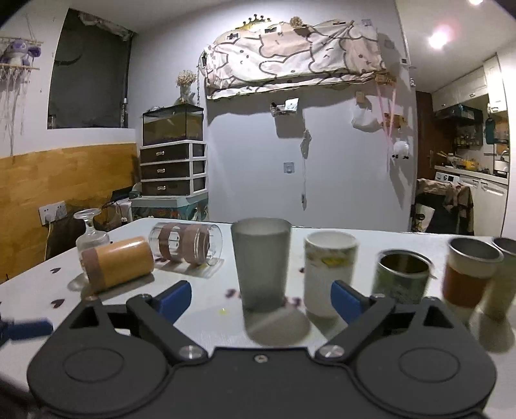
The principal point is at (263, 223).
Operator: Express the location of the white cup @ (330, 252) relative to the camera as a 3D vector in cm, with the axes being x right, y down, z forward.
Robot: (7.1, 3.0, 24.5)
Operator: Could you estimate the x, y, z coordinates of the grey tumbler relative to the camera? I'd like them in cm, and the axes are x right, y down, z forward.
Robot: (-0.3, 1.9, 26.5)
